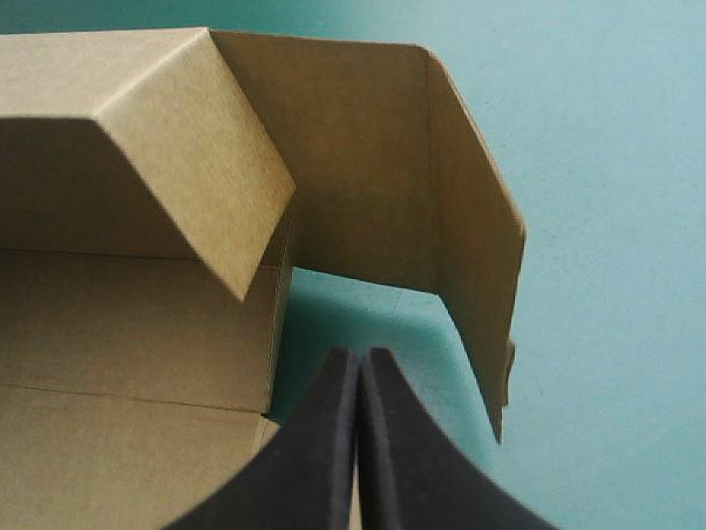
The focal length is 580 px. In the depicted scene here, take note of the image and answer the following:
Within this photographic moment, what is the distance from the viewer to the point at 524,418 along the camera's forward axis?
1.175 ft

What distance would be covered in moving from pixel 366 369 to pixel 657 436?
0.997 ft

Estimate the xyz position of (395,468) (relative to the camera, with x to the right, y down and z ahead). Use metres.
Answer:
(0.006, 0.027, 0.078)

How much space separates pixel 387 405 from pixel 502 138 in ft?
1.342

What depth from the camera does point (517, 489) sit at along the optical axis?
34.0cm

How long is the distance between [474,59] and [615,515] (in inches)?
14.79

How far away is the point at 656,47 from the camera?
1.621 feet

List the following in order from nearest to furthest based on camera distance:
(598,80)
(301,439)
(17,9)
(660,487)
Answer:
(301,439)
(660,487)
(598,80)
(17,9)

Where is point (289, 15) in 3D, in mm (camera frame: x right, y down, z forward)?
(-66, -256, 586)

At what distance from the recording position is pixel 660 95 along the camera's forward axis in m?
0.467

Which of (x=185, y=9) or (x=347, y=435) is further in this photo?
(x=185, y=9)

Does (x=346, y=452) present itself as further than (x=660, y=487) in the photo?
No

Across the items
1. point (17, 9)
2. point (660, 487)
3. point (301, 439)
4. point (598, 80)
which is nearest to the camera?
point (301, 439)

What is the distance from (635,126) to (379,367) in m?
0.429

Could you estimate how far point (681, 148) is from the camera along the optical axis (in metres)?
0.439

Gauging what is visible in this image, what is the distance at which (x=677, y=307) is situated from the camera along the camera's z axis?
1.243ft

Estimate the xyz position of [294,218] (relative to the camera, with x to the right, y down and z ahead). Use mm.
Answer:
(-34, -27, 334)

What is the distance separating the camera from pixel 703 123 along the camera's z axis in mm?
447

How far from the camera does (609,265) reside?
1.311 ft

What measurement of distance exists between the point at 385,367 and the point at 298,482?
3.9 cm

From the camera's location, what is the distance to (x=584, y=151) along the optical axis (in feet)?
1.475

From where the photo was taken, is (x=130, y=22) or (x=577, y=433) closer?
(x=577, y=433)
